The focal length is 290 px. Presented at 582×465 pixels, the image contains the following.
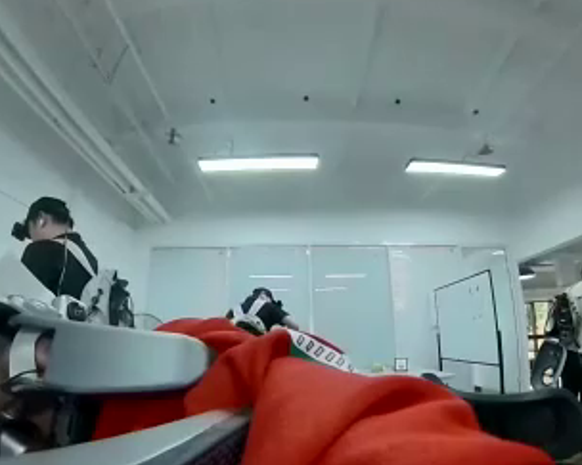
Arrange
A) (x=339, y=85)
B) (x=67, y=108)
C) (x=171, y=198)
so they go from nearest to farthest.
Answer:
(x=67, y=108)
(x=339, y=85)
(x=171, y=198)

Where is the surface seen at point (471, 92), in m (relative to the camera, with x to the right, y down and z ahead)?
(2.241, -1.758, 3.167)

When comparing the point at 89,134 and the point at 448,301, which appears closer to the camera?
the point at 89,134

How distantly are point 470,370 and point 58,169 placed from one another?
18.886 ft

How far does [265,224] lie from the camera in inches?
162.61

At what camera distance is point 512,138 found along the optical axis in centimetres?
366.4

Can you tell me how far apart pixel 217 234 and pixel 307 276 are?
1.41m

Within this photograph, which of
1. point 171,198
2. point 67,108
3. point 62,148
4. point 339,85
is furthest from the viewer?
point 171,198

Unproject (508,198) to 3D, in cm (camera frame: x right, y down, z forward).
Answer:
(375.8, -66.0, 443.2)

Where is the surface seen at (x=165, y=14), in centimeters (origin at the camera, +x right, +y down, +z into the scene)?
(-110.6, -204.7, 221.7)

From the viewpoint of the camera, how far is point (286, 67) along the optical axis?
2.94 meters

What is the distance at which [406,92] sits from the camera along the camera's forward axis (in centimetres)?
326.1

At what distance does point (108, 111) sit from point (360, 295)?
3977 mm

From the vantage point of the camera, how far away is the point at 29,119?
1990 millimetres

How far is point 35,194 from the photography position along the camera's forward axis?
2.08m

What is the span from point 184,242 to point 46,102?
260.6 centimetres

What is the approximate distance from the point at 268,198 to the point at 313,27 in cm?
233.3

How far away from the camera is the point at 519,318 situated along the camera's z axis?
12.767 feet

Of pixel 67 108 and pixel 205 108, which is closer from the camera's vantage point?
pixel 67 108

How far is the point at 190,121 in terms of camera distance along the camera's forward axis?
3.42 metres

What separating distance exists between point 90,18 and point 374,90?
3.06 m

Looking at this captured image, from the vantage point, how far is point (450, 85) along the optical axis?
3099 millimetres

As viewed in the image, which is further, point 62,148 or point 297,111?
point 297,111
